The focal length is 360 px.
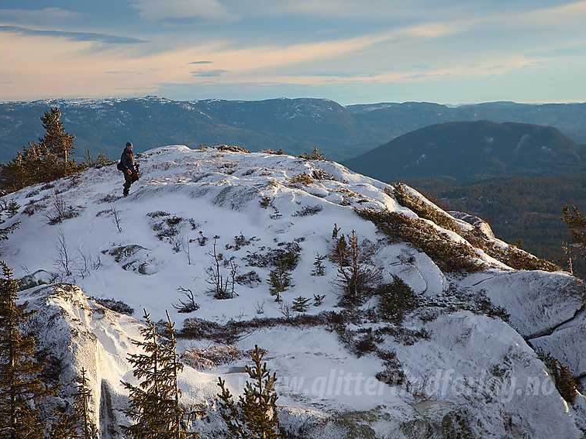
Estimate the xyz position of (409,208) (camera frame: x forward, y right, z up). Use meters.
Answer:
(26.88, 8.67, 0.81)

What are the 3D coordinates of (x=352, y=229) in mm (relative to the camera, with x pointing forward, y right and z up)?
(20165, 3316, -562)

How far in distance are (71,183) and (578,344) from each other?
35127 millimetres

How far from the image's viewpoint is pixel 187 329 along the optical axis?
44.6ft

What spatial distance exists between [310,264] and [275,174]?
14323 millimetres

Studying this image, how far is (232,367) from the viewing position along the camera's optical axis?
11.7 m

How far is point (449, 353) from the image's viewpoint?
1284cm

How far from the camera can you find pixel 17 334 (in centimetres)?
609

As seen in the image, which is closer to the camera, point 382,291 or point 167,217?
point 382,291

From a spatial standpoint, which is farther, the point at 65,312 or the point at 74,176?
the point at 74,176

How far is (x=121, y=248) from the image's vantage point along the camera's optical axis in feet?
61.6

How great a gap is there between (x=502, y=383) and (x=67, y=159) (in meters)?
53.5

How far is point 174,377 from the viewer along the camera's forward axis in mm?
6682

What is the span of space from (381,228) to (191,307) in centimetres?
1078

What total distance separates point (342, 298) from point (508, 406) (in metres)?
7.18

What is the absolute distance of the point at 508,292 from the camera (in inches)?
599

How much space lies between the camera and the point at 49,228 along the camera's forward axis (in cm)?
2077

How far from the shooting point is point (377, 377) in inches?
476

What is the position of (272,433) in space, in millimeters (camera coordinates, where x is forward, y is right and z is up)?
(6415, -371, -3852)

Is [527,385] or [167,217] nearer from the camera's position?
[527,385]

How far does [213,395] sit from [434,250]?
520 inches

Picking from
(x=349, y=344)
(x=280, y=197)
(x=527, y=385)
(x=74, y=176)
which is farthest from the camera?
(x=74, y=176)

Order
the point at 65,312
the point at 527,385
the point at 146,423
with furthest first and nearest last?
the point at 527,385, the point at 65,312, the point at 146,423
